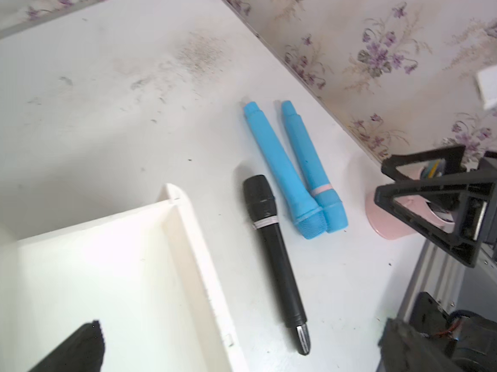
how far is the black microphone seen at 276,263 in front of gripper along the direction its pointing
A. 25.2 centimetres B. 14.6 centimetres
A
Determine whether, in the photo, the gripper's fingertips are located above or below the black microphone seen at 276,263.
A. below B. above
A
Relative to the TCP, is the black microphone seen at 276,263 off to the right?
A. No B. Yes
B
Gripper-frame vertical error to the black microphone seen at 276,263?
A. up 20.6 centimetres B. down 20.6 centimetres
B
